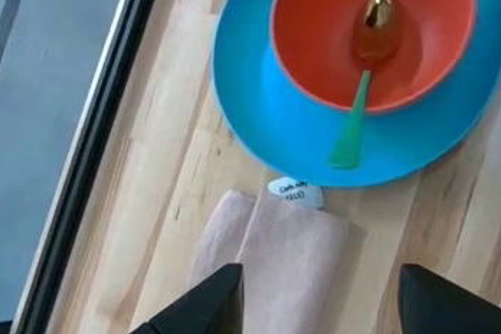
Operator: What's the spacing between the jaw tips and the gold spoon at pixel (367, 52) in cm? No need to be exact.
Robot: 34
Operator: which direction should the robot hand go, and how much, to face the beige folded napkin at pixel (281, 297) straight on
Report lengths in cm. No need to be exact.
Robot: left 2, then down 16
Operator: How far would the fingers have to move in a straight line to touch the small white label at pixel (294, 192) in cm? No need to be exact.
Robot: 31
Operator: how far till the fingertips are even with the beige folded napkin at pixel (281, 297)
Report lengths in cm. No need to be exact.
Robot: 26
